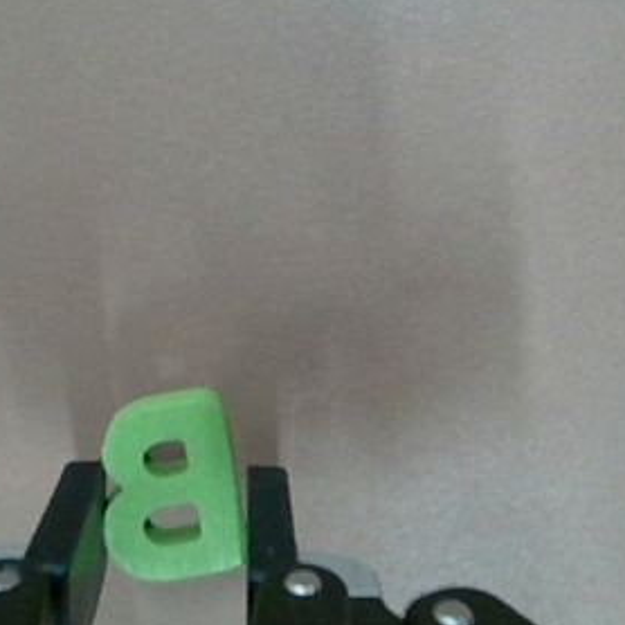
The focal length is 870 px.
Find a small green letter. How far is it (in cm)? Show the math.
Location: (194, 479)
Edges: (151, 396), (182, 577)
Size in the image = √((182 - 151)² + (577 - 396)²) = 184 px
Real size ≈ 3.3 cm
Depth = focal length · real size / size in the image = 870 · 3.3 / 184 = 15.6 cm
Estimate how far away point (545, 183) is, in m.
0.161
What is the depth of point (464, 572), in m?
0.165
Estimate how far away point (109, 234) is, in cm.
17.1
